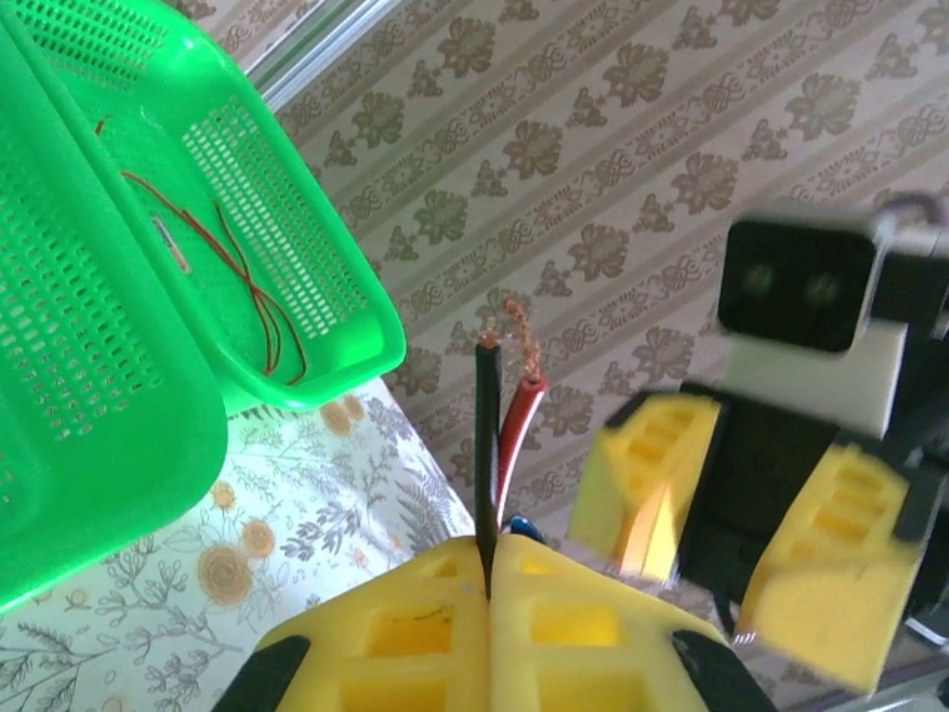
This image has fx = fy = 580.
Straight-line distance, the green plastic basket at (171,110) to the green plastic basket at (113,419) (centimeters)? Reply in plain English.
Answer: Roughly 39.0 cm in a straight line.
